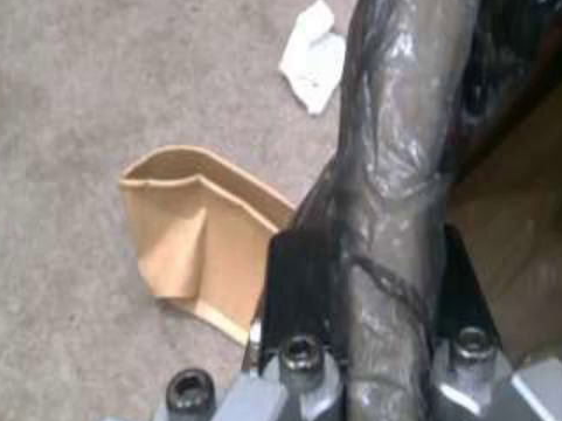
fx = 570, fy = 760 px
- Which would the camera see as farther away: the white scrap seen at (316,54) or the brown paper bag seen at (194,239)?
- The white scrap.
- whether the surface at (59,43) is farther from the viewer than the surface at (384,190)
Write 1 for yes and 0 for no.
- 1
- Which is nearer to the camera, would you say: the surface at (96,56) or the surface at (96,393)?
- The surface at (96,393).
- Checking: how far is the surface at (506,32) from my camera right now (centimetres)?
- 16.3 centimeters.
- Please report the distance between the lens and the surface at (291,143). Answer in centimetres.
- 56.1 centimeters.
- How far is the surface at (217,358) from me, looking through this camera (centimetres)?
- 44.7 centimeters.
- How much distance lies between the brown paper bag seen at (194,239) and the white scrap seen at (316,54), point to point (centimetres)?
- 26.0 centimeters.
